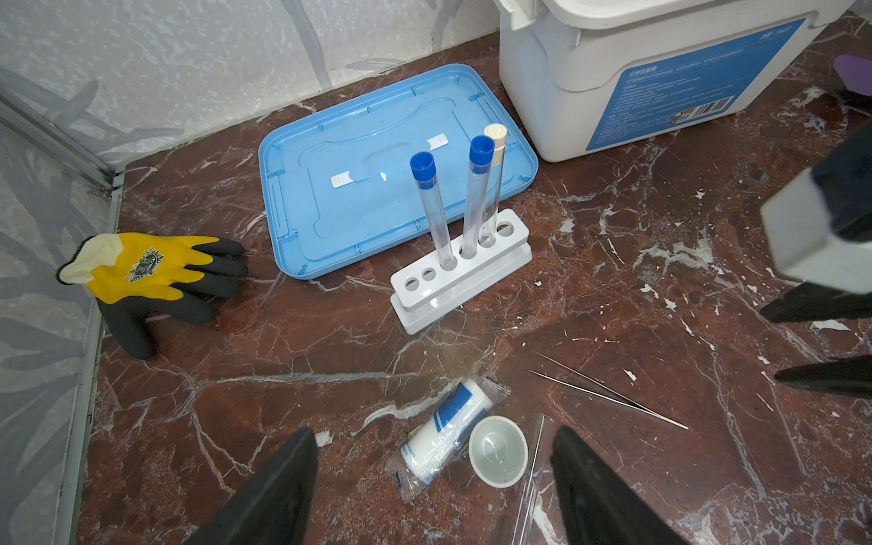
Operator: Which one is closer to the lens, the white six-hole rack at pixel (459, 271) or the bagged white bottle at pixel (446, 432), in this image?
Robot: the bagged white bottle
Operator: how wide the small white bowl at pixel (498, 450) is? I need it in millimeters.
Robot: 45 millimeters
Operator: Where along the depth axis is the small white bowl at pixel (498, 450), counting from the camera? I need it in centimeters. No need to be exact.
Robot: 24 centimeters
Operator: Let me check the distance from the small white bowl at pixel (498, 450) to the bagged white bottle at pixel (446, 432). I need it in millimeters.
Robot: 43 millimeters
